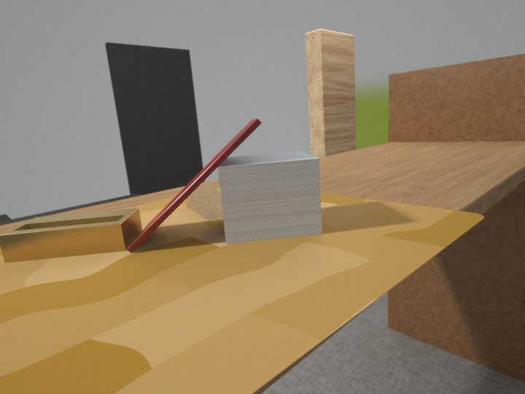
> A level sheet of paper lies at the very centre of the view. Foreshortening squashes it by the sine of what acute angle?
13°
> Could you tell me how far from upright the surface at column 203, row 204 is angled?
75°
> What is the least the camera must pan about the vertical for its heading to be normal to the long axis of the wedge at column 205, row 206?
62°
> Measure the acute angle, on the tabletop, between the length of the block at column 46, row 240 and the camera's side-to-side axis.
4°
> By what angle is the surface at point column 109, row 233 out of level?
90°
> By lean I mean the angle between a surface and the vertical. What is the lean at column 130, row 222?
1°
